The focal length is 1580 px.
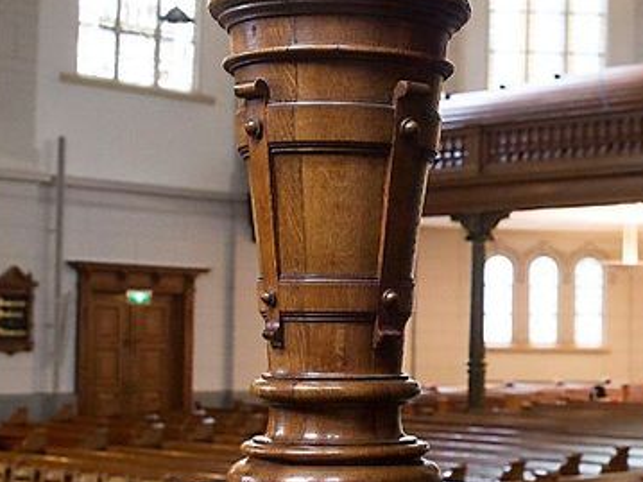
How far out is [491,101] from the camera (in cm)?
1894

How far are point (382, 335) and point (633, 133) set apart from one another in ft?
42.9

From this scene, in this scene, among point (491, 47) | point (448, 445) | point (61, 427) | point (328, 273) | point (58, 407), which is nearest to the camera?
point (328, 273)

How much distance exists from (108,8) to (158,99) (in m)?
1.16

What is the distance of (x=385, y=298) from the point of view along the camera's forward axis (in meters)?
2.03

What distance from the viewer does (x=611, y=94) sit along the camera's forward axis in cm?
1818

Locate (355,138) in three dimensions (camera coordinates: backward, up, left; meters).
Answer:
(-2.02, 0.13, -0.04)

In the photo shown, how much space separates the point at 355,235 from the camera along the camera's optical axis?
2.03 m

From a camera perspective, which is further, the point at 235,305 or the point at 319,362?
the point at 235,305

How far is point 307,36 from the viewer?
204 cm

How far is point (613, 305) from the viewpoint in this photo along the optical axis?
74.8 feet

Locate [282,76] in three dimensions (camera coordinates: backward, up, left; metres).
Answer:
(-2.06, 0.21, 0.05)

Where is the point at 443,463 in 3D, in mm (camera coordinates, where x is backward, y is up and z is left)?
(-10388, -1457, -797)

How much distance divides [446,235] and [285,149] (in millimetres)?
19644

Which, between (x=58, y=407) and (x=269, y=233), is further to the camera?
(x=58, y=407)

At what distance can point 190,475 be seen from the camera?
29.7 feet

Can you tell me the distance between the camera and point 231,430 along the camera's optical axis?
560 inches

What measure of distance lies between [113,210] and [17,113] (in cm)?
155

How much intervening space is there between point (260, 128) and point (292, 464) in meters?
0.43

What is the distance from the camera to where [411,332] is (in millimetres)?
20650

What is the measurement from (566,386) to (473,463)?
11861mm

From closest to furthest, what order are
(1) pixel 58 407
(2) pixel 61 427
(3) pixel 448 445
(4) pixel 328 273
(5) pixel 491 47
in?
(4) pixel 328 273 → (3) pixel 448 445 → (2) pixel 61 427 → (1) pixel 58 407 → (5) pixel 491 47
